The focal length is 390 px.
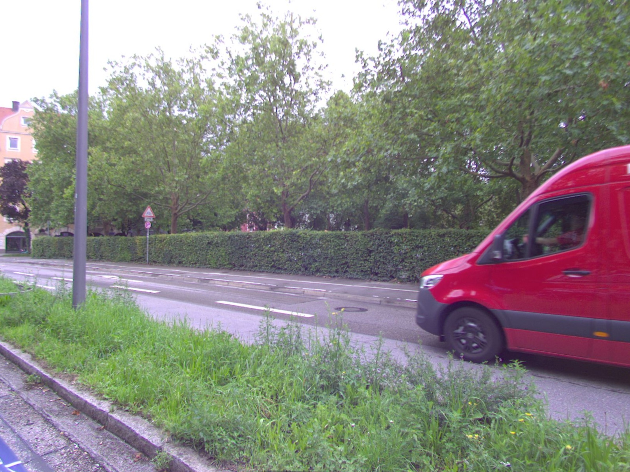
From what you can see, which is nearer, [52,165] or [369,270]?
[369,270]

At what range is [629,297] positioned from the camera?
408 cm

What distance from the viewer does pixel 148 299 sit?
10.7 metres

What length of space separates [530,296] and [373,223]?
170 ft

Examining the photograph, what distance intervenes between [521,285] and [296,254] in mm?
12807

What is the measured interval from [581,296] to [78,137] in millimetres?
6976

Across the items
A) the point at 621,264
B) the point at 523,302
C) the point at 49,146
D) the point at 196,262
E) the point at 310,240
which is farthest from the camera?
the point at 49,146

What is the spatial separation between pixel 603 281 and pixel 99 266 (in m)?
26.7

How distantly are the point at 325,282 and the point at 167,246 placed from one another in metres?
12.6

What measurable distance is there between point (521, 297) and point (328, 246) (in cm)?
1135

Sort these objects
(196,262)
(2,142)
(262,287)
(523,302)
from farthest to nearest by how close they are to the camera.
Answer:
(2,142), (196,262), (262,287), (523,302)

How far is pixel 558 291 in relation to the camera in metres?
4.49

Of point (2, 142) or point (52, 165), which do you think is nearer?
point (52, 165)

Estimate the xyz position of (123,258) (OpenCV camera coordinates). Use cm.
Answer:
(-1325, 149, 2642)

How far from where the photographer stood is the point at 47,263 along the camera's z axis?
29.5 m

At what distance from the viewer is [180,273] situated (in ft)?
61.9

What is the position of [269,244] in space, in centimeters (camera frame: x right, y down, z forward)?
(-211, 36, 1796)

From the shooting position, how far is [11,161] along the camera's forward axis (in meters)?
58.5

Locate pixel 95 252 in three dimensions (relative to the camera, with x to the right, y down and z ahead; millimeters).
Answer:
(-16999, 1260, 29454)

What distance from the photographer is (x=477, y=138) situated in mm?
10122

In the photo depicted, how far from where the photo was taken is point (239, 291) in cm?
1267

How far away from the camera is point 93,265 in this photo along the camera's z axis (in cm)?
2570
